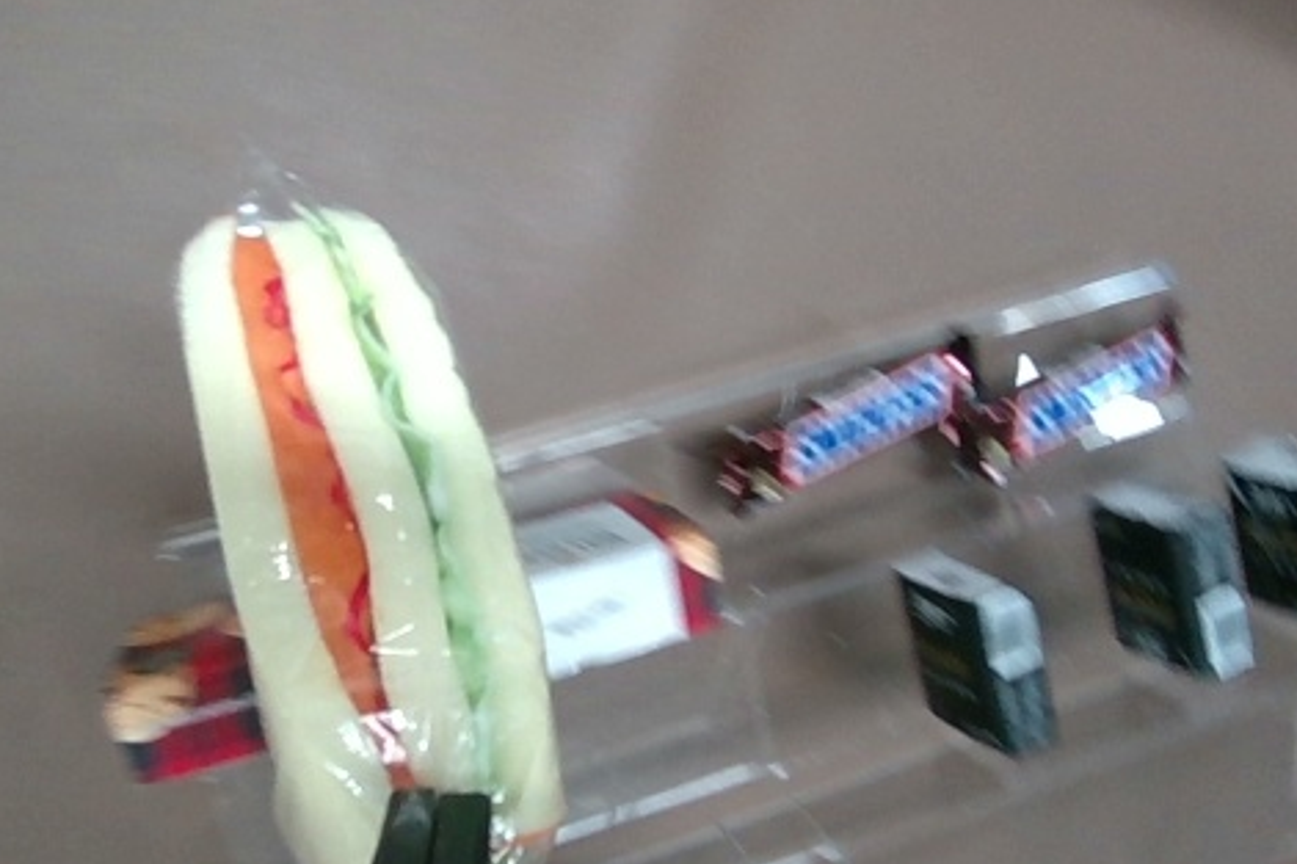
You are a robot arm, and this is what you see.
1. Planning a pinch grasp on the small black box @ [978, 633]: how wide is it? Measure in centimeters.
roughly 5.2 centimetres
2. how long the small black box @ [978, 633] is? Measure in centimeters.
roughly 7.7 centimetres
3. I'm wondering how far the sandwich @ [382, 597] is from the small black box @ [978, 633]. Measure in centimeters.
roughly 32.7 centimetres
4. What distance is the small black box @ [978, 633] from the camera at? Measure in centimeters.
roughly 42.0 centimetres
